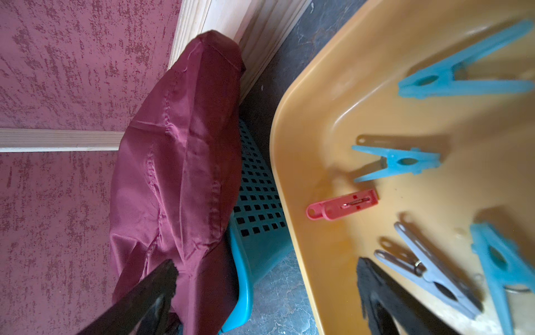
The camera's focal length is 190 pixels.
The z-distance from the camera to the teal basket at [258, 203] is 199 mm.
Measured left/right from the fingertips, the teal basket at [258, 203] sits 8 mm left.
